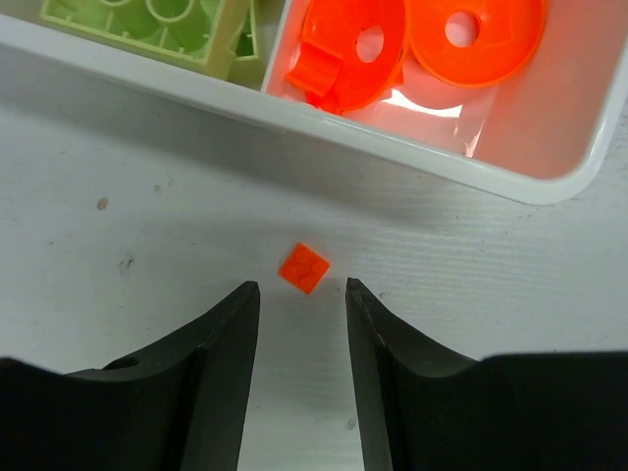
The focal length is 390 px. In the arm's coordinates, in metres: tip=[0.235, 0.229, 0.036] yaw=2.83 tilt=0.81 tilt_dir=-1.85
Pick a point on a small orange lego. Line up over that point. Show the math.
Small orange lego: pixel (304, 269)
Where the gripper would land: (304, 281)
Offset right in the picture ≈ 0.000 m
Offset up in the picture ≈ 0.005 m
Picture right, in the arm's axes = (cos(yaw), sin(yaw)) = (cos(2.83), sin(2.83)) = (-0.952, 0.307)
Picture up, in the arm's axes = (-sin(yaw), cos(yaw)) = (-0.307, -0.952)
Move = offset right × picture right + offset up × picture up = 0.000 × (-0.952, 0.307) + 0.005 × (-0.307, -0.952) = (-0.002, -0.005) m
New position = tip + move = (0.235, 0.229) + (-0.002, -0.005) = (0.233, 0.224) m
Length of the move = √((-0.002)² + (-0.005)²) = 0.005 m
Lined up before the move (within 0.02 m)? 0.005 < 0.02, so yes
